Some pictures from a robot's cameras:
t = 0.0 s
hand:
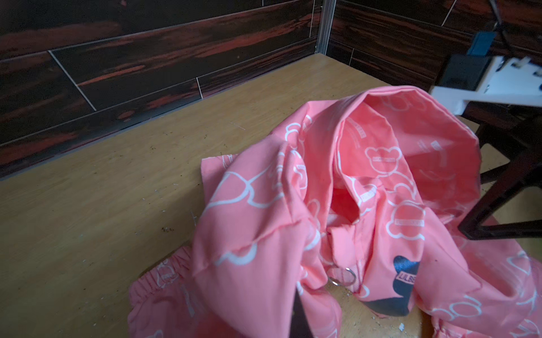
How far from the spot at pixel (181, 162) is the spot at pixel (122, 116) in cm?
Taking depth into account, the spot at pixel (122, 116) and the spot at pixel (181, 162) are 20.0 cm apart.
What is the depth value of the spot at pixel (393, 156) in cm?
The spot at pixel (393, 156) has a depth from the camera of 17.2 cm.
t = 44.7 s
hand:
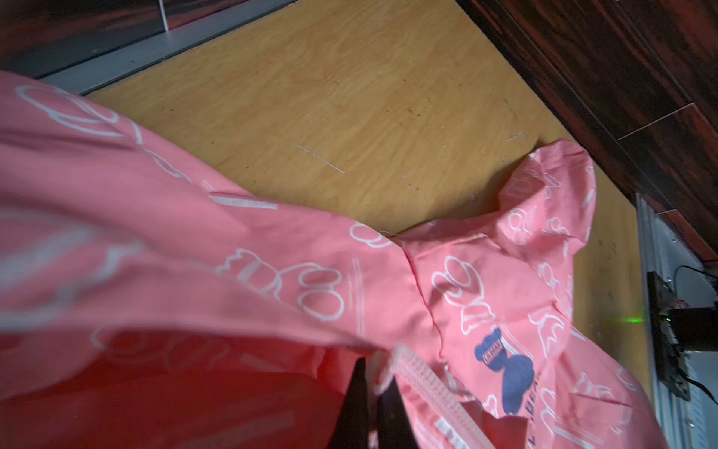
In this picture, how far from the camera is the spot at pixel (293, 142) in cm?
From the viewpoint of this photo, the spot at pixel (293, 142) is 24.1 cm away.
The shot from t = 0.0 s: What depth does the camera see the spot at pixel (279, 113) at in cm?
The range from the camera to the spot at pixel (279, 113) is 47.9 cm.
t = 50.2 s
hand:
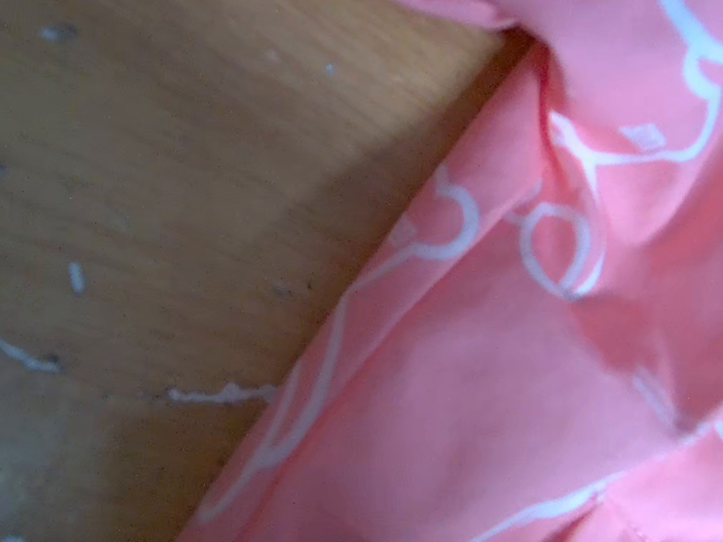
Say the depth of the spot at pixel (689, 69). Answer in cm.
The camera's distance to the spot at pixel (689, 69) comes out to 8.9 cm.
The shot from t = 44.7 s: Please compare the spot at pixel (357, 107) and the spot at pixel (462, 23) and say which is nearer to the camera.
Looking at the spot at pixel (357, 107) and the spot at pixel (462, 23), what sits nearer the lens is the spot at pixel (357, 107).
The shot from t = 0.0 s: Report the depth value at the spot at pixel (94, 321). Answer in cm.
Looking through the camera, the spot at pixel (94, 321) is about 21.8 cm away.
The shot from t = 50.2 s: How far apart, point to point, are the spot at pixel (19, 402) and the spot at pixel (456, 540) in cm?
A string stretched from the spot at pixel (19, 402) to the spot at pixel (456, 540) would measure 7.2 cm.
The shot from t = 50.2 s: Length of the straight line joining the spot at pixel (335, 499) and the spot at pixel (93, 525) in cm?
The distance of the spot at pixel (335, 499) from the spot at pixel (93, 525) is about 3.8 cm.
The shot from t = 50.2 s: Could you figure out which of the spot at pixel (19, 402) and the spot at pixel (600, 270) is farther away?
Between the spot at pixel (600, 270) and the spot at pixel (19, 402), the one that lies farther from the camera is the spot at pixel (600, 270).
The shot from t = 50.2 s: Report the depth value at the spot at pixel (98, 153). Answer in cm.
The distance from the camera to the spot at pixel (98, 153) is 7.1 cm.
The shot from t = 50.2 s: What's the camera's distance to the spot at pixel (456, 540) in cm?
The spot at pixel (456, 540) is at a depth of 8.0 cm.
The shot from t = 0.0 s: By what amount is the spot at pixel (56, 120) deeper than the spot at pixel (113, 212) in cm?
Along the optical axis, the spot at pixel (56, 120) is offset behind the spot at pixel (113, 212) by 5.4 cm.
